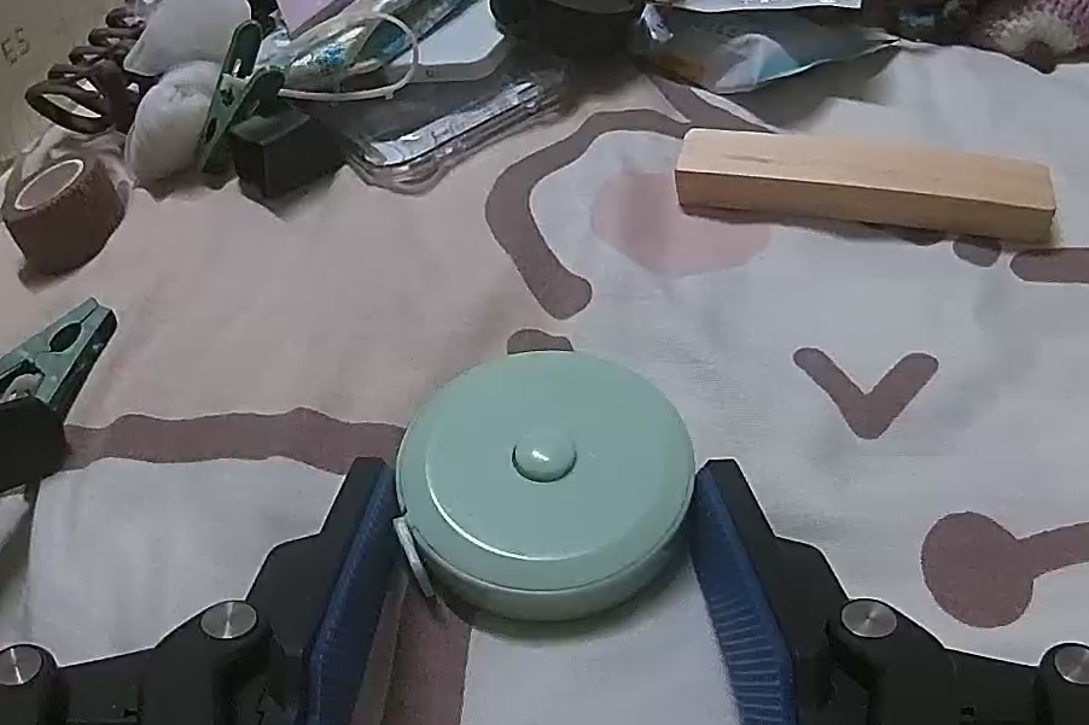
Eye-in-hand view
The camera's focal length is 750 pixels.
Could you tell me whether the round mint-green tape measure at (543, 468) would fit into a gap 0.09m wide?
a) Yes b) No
a

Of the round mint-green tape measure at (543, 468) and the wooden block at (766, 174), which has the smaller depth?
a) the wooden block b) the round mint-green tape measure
b

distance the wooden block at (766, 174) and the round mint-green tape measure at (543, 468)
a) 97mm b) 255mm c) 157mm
a

